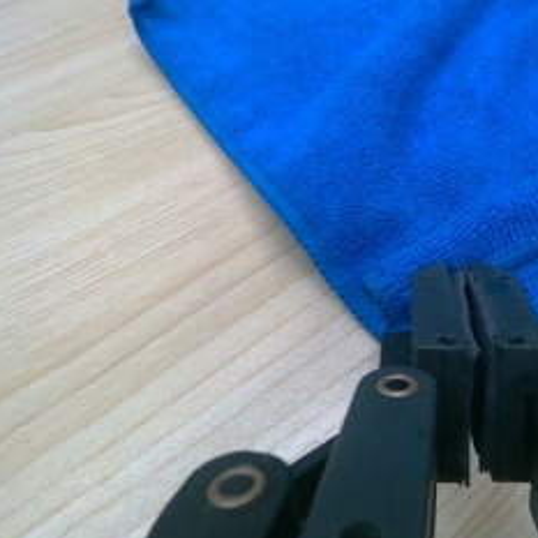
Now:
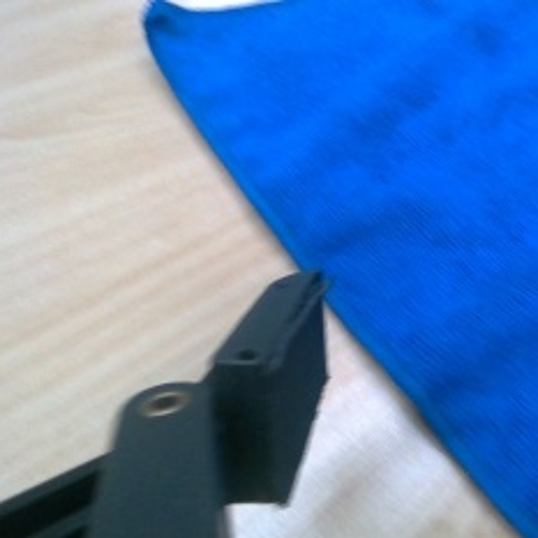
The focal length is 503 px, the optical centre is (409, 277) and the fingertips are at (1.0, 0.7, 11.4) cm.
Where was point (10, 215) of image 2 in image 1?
[38, 219]
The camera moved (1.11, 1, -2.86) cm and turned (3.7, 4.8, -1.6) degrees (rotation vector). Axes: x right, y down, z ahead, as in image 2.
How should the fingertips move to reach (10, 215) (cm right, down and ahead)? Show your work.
In image 1: (38, 219)
Lens distortion: small
Corrected for the turn = (38, 219) rotated by (-3.7, -4.8, 1.6) degrees = (-27, 237)
Parallax in x = -27 - 10 = -37 px
Pixels from centre = -27 - 409 = -436 px
Depth = (focal length × move right - pixels from centre × move ahead) / parallax = (503 × 1.11 - (-436) × (-2.86)) / (-37) = (558.33 - 1246.96) / (-37) = -688.63 / (-37) = 18.6 cm
Right of the camera ≈ -14.9 cm
Down from the camera ≈ -2.3 cm
From the fingertips = (right, down, depth) - fingertips = (-14.9, -2.3, 18.6) - (1.0, 0.7, 11.4) = (-15.9, -3.0, 7.2) cm
Between the fingers? no
